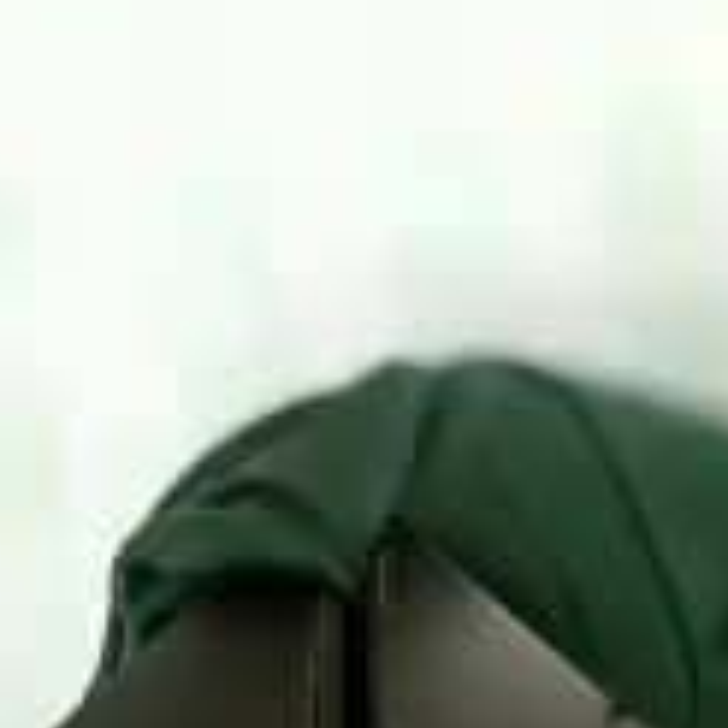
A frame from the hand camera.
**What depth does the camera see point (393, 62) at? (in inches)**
18.0 in

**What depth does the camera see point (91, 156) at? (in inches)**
17.0 in

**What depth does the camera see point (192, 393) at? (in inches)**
17.0 in

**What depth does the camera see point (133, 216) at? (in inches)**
17.1 in

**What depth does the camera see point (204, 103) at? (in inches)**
17.4 in

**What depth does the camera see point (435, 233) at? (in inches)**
17.9 in

